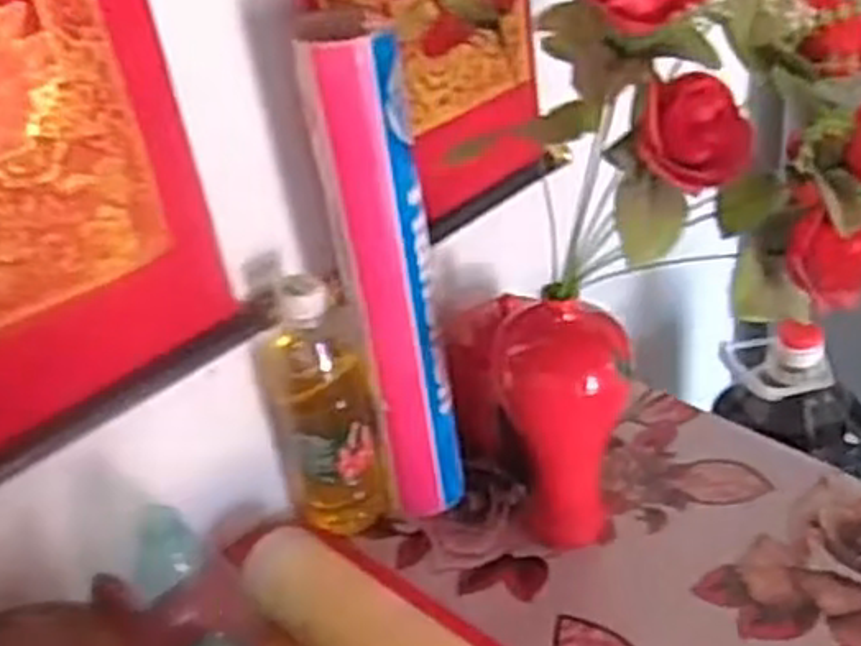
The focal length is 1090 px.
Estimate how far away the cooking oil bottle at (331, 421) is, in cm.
79.0
